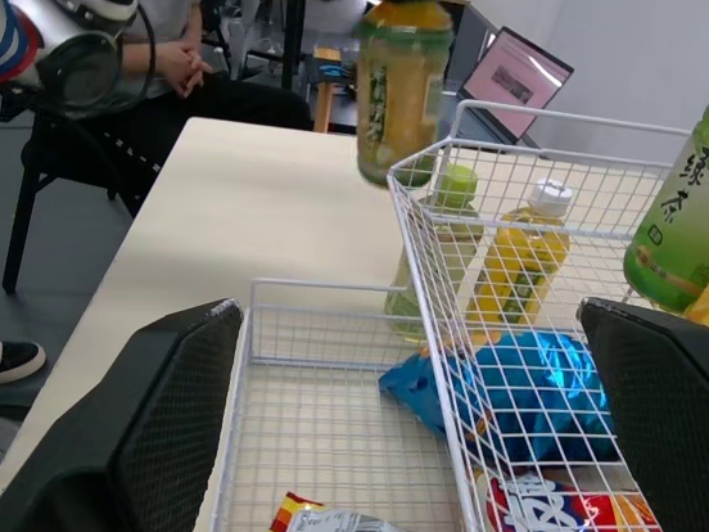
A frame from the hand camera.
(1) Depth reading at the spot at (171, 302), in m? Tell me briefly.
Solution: From the lens, the spot at (171, 302) is about 0.428m away.
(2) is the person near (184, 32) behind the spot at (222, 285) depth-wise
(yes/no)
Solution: Yes.
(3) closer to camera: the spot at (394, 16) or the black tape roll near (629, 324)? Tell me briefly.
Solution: I don't see a black tape roll.
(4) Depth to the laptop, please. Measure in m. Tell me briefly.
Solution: Along the camera's viewing axis, the laptop is 1.245m out.
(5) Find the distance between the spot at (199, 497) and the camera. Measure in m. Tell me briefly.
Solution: The z-distance from the camera to the spot at (199, 497) is 0.079m.
